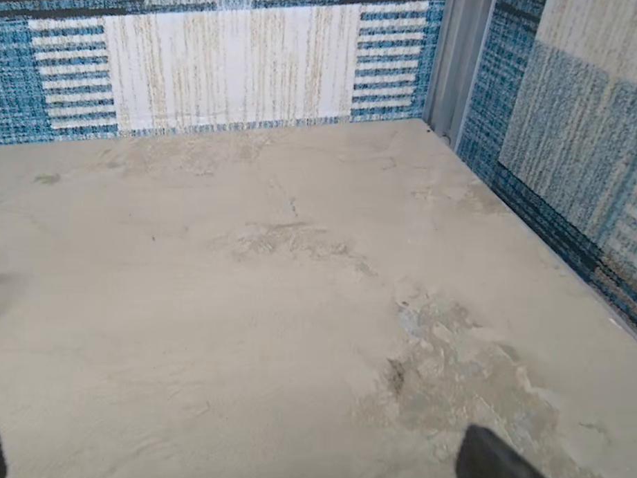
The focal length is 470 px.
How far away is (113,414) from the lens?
22.4 cm

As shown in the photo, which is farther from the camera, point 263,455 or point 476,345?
point 476,345

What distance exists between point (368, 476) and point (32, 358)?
18.0 centimetres

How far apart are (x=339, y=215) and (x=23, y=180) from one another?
10.64 inches

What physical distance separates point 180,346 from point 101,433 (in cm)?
5.9

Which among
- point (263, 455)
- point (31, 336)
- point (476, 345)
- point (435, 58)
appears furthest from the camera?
point (435, 58)

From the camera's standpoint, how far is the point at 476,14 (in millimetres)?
469

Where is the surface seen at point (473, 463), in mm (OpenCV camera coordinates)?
(28, 40, 101)

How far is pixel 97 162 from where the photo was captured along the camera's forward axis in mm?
395

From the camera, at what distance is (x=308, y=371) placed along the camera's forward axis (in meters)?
0.26

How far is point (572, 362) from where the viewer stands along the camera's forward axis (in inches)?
11.36

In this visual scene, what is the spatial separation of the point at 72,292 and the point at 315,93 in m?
0.32

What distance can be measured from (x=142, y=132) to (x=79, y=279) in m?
0.23

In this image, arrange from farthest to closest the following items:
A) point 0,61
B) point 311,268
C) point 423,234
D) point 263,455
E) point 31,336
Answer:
point 0,61, point 423,234, point 311,268, point 31,336, point 263,455

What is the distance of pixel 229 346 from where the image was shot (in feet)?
0.87

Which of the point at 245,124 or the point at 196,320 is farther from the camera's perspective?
the point at 245,124

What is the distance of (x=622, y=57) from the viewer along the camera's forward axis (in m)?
0.35

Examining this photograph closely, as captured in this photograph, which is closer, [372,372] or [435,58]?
[372,372]

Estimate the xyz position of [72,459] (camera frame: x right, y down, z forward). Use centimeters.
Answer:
(-11.3, 9.5, 20.6)

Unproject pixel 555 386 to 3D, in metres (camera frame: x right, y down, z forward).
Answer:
(0.117, 0.069, 0.275)

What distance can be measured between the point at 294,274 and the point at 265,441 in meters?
0.11

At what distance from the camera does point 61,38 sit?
398 mm

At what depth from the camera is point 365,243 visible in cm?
34.8
